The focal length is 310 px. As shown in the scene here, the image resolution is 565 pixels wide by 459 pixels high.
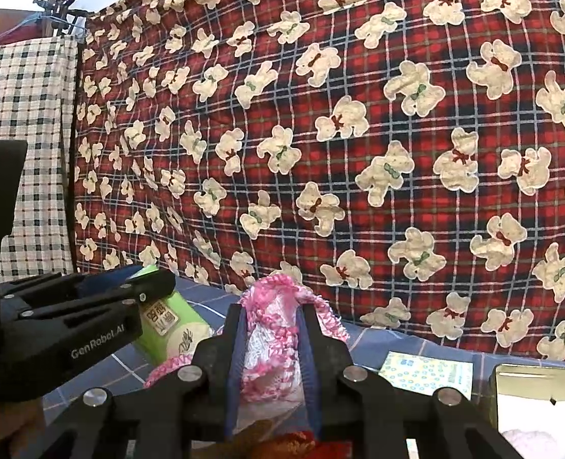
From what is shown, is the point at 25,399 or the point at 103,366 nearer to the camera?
the point at 25,399

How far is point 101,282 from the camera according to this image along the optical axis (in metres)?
0.182

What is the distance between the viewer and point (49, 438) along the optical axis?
0.043 metres

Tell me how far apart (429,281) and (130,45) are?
84.3 centimetres

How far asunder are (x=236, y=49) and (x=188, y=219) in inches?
12.91

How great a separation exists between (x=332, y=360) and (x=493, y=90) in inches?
14.19

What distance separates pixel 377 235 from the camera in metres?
0.394

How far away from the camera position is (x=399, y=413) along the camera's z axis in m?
0.061

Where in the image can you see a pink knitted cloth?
(270, 350)

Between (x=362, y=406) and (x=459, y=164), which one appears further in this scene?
(x=459, y=164)

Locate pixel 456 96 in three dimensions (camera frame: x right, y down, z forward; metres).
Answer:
(0.206, -0.155, 0.302)

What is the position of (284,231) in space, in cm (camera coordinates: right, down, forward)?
(0.3, 0.3, 46.6)

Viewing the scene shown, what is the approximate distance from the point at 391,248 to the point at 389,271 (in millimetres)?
33

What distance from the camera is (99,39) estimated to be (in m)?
0.726

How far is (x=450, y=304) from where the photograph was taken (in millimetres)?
362

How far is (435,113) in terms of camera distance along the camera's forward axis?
0.320 m

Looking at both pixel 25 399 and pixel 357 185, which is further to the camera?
pixel 357 185

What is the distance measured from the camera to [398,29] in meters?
0.324
